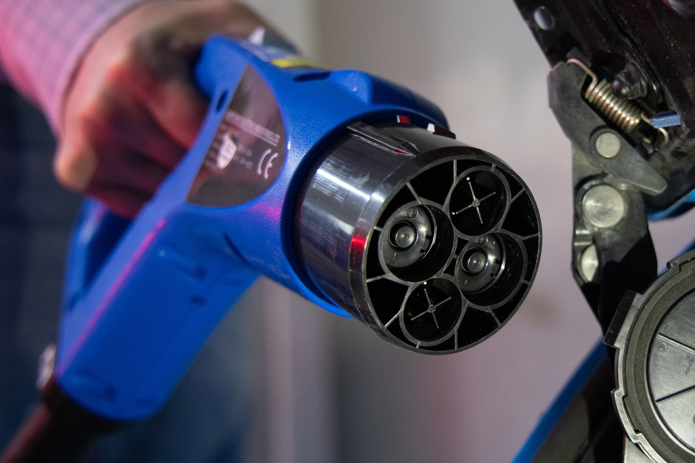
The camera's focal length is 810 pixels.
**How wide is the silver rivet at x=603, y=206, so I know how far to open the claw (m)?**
Around 0.016 m across.

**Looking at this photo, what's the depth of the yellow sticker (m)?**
0.337 m from the camera.

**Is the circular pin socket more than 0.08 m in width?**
nope

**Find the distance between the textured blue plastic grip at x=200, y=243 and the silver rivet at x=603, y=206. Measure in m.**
Around 0.173 m, point to point.

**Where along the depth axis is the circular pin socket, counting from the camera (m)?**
I'd say 0.253 m.

